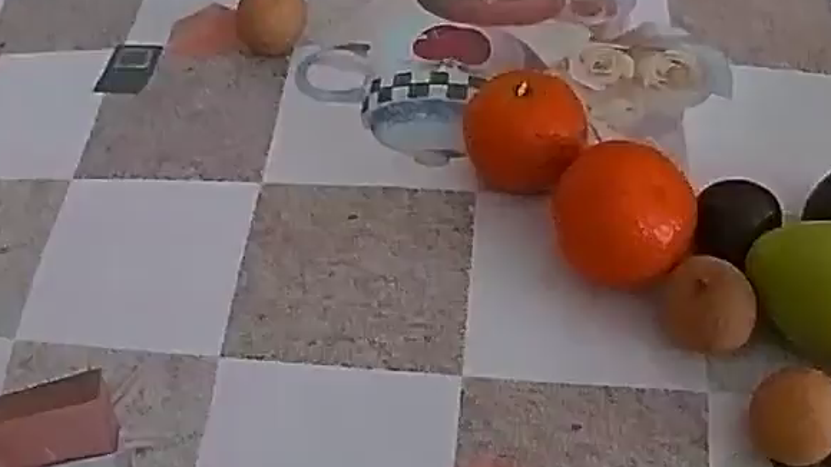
Would you mind estimating how wide the tangerine at column 526, row 123 is? Reply in plain English.
Just about 0.036 m.

Which one is more distant from the lens: the small dark round fruit at column 741, row 214 or the brown fruit at column 797, row 414? Reply in plain English.
That's the small dark round fruit.

